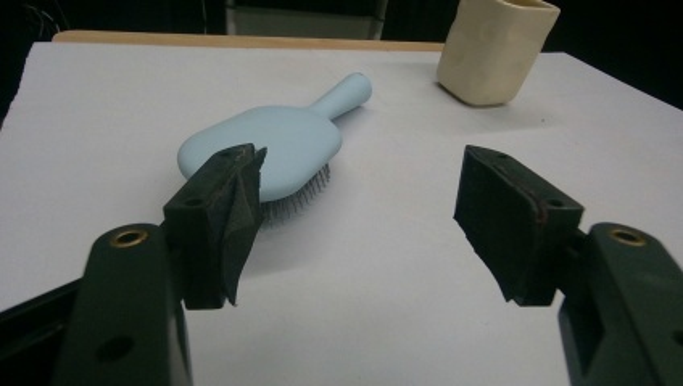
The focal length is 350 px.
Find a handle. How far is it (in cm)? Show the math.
Pixel: (350, 94)
Opposite edges: (333, 87), (350, 108)
Span in the image = sqrt((350 - 333)^2 + (108 - 87)^2) = 27 px
Real span: about 2.3 cm
Depth = focal length * real span / span in the image = 350 * 2.3 / 27 = 29.8 cm
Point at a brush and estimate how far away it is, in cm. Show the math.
Pixel: (295, 132)
Opposite edges: (268, 106), (303, 205)
Span in the image = sqrt((303 - 268)^2 + (205 - 106)^2) = 105 px
Real span: about 6.9 cm
Depth = focal length * real span / span in the image = 350 * 6.9 / 105 = 23.0 cm
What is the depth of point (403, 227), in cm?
22.7
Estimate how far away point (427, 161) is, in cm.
29.3
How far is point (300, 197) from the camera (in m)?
0.228
